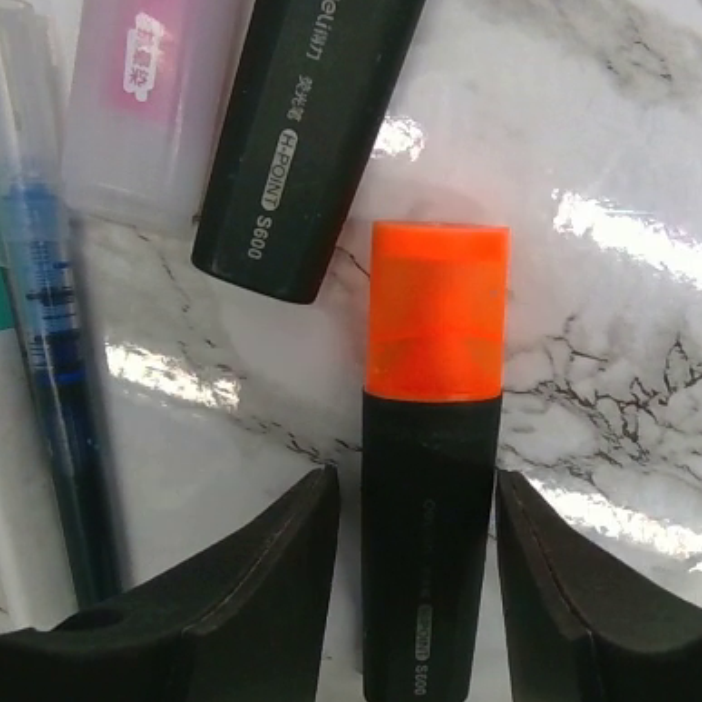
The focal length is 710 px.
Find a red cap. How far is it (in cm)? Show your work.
Pixel: (436, 274)
Edges: (433, 402), (441, 226)
Apparent size = √((441 - 433)² + (402 - 226)²) = 176 px
Actual size ≈ 3.1 cm
Distance from the camera = focal length × actual size / apparent size = 710 × 3.1 / 176 = 12.5 cm
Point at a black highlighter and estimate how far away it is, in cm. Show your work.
Pixel: (336, 19)
Edges: (235, 84), (377, 135)
Apparent size = √((377 - 235)² + (135 - 84)²) = 151 px
Actual size ≈ 2.5 cm
Distance from the camera = focal length × actual size / apparent size = 710 × 2.5 / 151 = 11.8 cm
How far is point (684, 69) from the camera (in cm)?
14.0
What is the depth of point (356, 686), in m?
0.17
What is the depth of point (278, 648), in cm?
9.5
